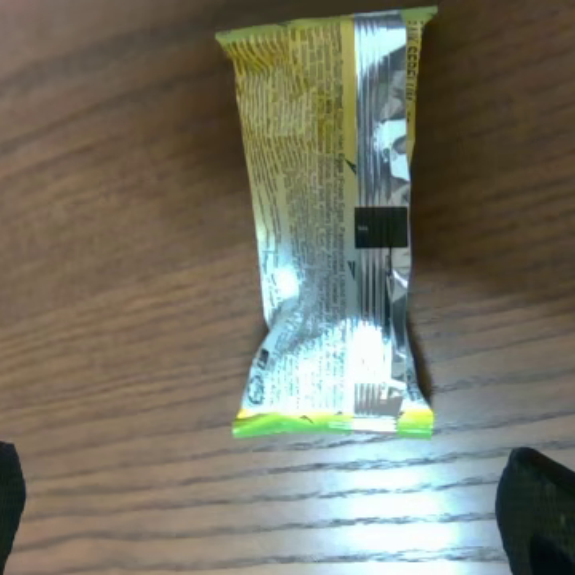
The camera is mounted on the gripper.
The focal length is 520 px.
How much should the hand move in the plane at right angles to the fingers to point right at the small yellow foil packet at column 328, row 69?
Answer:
Right: 2 cm; up: 6 cm
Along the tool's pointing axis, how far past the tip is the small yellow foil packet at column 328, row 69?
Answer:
About 7 cm
